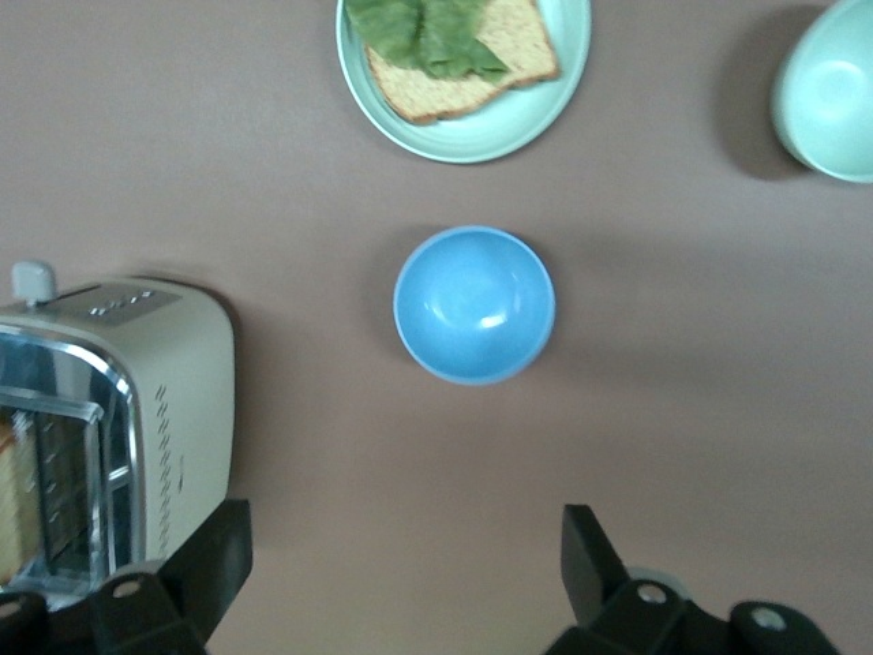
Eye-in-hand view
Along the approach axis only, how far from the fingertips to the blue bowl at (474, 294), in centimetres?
roughly 33.5 cm
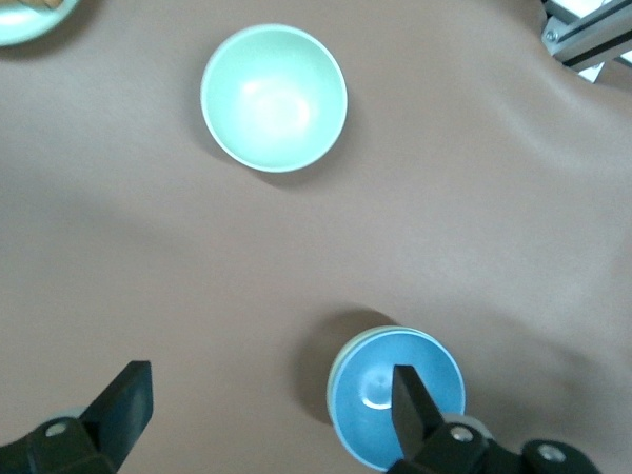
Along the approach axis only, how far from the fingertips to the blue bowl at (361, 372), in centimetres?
roughly 25.8 cm
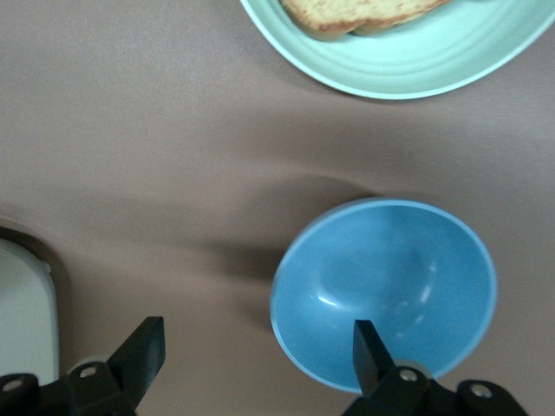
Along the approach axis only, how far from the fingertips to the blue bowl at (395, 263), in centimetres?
roughly 8.3 cm
